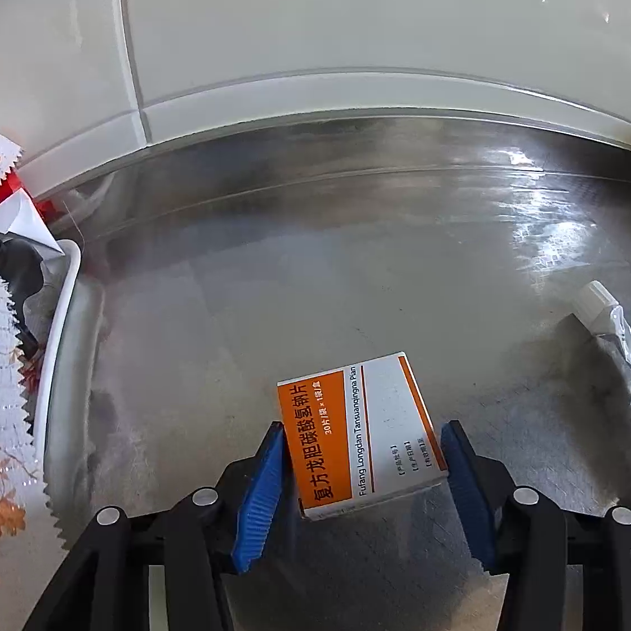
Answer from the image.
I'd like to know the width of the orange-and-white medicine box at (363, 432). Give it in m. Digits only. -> 0.046
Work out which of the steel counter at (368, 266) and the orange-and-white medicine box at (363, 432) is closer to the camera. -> orange-and-white medicine box
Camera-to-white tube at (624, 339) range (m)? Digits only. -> 0.149
